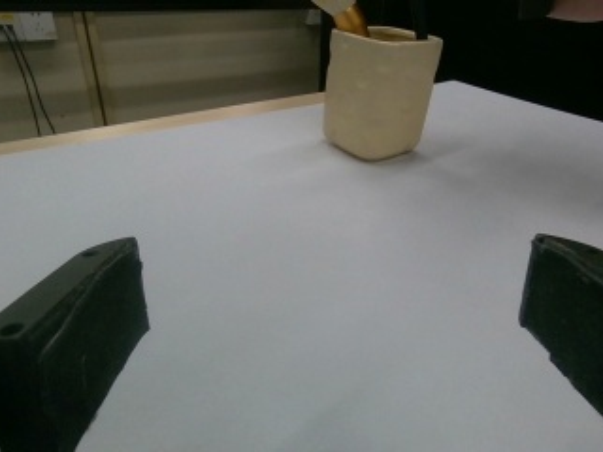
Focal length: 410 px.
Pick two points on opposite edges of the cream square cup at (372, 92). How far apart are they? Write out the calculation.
True size ≈ 9.8 cm
Opposite edges: (326, 83), (428, 103)
Size in the image = √((428 − 326)² + (103 − 83)²) = 104 px
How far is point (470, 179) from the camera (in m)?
0.375
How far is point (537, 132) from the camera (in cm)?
49.9
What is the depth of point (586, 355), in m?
0.074
